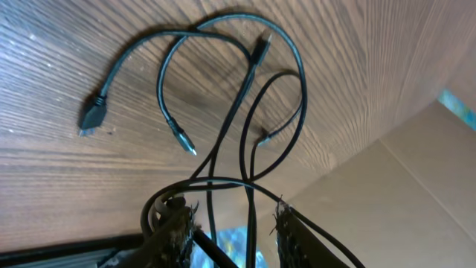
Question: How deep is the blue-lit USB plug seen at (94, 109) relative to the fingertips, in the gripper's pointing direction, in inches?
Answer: That'd be 3.9 inches.

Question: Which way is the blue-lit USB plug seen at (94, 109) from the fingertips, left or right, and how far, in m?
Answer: 0.107 meters to the left, approximately.

